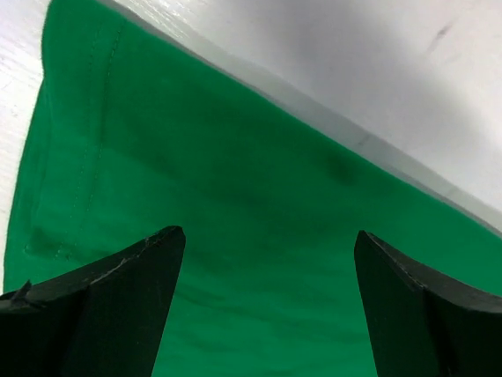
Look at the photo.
<question>How far is the hem at (80,158) beyond where the jaws currently end, along the gripper axis? Answer in a sentence.</question>
<answer>The remaining forward travel before the fingers are even with the hem at (80,158) is 31 mm.</answer>
<question>Measure the sideways offset of the hem at (80,158) from the jaws. Answer in a sentence.</question>
<answer>The TCP must translate sideways to align with the hem at (80,158), by 87 mm to the left.</answer>
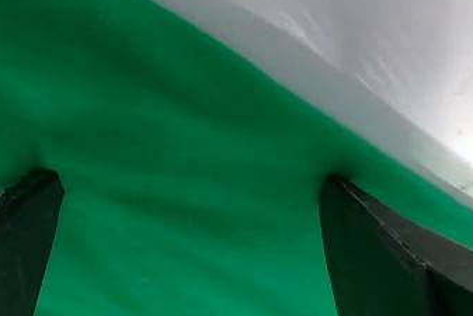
<question>Measure the sideways offset of the t-shirt at (181,240) from the jaws. Answer in a sentence.</question>
<answer>The TCP must translate sideways to align with the t-shirt at (181,240), by 2 mm to the left.</answer>
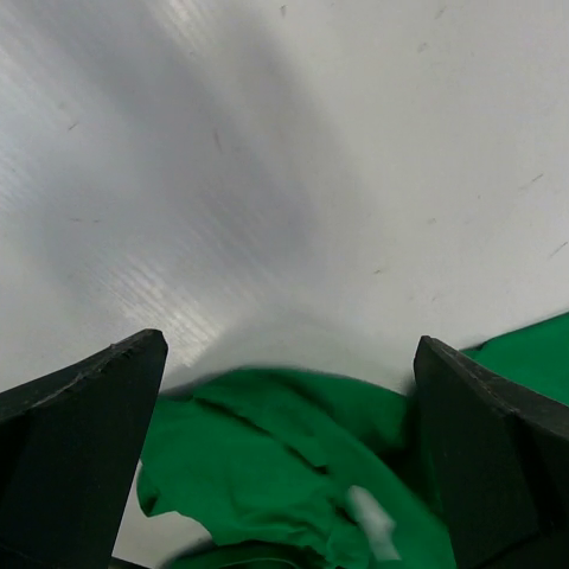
<question>Measure the sideways offset of the t-shirt at (285,475) from the jaws. Answer in a sentence.</question>
<answer>The TCP must translate sideways to align with the t-shirt at (285,475), by 9 mm to the left.</answer>
